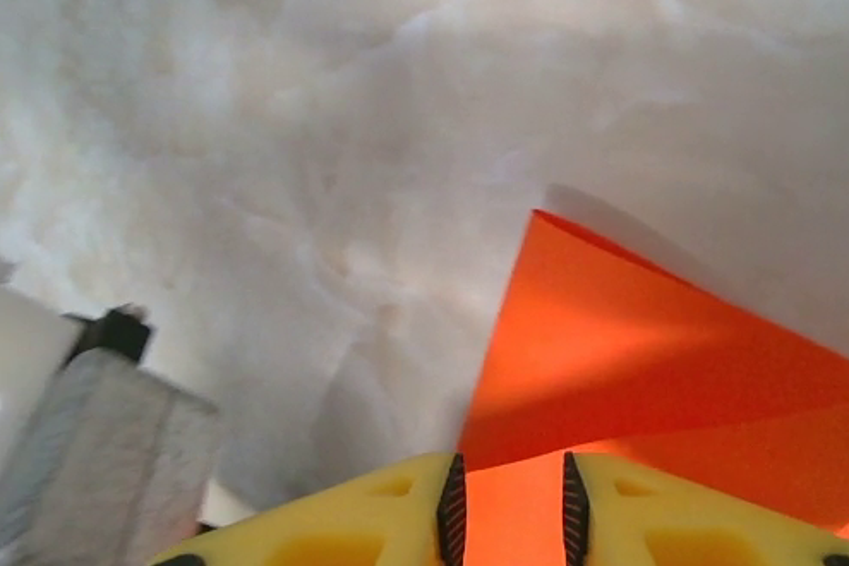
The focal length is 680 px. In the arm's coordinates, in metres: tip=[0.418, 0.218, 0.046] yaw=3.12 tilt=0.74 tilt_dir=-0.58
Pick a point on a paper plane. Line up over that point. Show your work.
Paper plane: at (649, 361)
Where the gripper would land: (631, 415)
Gap right in the picture ≈ 0.003 m
Gap up in the picture ≈ 0.010 m
Picture right, in the arm's axes = (cos(yaw), sin(yaw)) = (cos(3.12), sin(3.12)) = (-1.000, 0.022)
Picture up, in the arm's axes = (-sin(yaw), cos(yaw)) = (-0.022, -1.000)
Move = gap right × picture right + gap up × picture up = 0.003 × (-1.000, 0.022) + 0.010 × (-0.022, -1.000) = (-0.003, -0.010) m
Goal = tip + move = (0.418, 0.218) + (-0.003, -0.010) = (0.415, 0.208) m
Length of the move = √((-0.003)² + (-0.010)²) = 0.010 m
Lined up before the move (within 0.02 m)? 0.010 < 0.02, so yes
